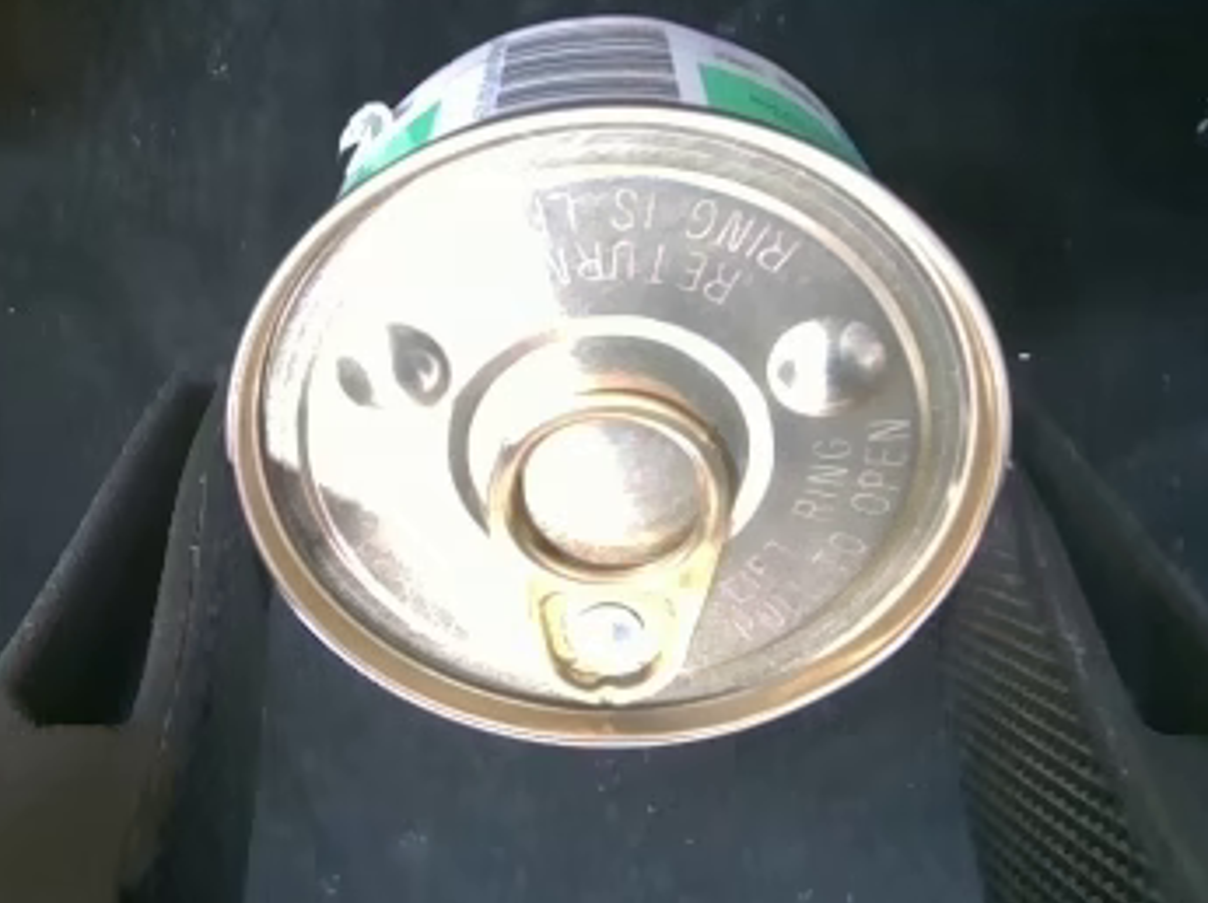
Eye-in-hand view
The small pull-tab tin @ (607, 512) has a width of 2.2 centimeters.
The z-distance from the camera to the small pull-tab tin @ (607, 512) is 10.1 centimeters.
